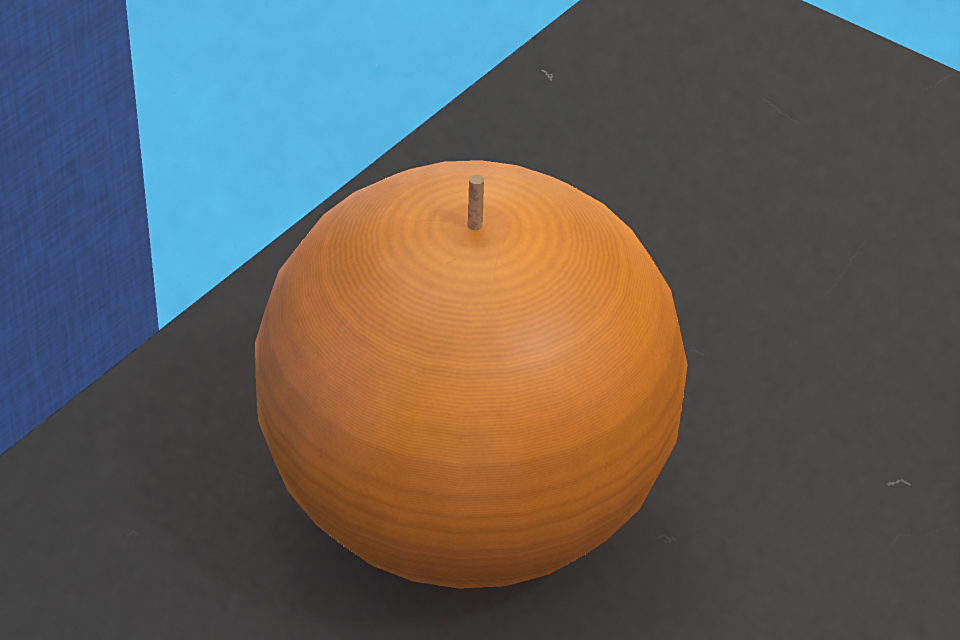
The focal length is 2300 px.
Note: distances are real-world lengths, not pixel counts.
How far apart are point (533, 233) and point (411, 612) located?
0.08 m

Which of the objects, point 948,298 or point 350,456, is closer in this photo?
point 350,456

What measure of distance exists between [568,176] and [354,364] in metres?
0.14

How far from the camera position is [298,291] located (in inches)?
15.29

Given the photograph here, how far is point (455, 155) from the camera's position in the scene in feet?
1.66

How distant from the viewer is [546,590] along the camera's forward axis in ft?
1.37

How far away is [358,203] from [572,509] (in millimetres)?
64

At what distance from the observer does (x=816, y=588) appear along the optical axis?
420mm

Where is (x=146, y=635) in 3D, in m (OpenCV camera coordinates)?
(-0.059, 0.056, 0.408)

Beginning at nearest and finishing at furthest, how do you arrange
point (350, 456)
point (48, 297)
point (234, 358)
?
point (350, 456)
point (234, 358)
point (48, 297)

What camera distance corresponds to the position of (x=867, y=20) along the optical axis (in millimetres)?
1813

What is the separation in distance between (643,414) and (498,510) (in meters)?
0.03

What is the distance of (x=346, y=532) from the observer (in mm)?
391

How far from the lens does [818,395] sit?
0.46 m

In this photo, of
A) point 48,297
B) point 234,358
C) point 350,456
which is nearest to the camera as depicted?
point 350,456

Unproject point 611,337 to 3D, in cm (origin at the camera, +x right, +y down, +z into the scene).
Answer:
(2.2, 0.3, 37.9)

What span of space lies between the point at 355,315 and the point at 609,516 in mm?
56

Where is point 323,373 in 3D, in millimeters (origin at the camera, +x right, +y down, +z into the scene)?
(-26, 9, 379)

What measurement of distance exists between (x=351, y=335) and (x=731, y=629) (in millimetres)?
92

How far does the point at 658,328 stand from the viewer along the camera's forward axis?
0.39m

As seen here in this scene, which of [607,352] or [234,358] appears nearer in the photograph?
[607,352]

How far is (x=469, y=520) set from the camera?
14.88 inches

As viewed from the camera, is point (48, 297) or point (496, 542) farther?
point (48, 297)
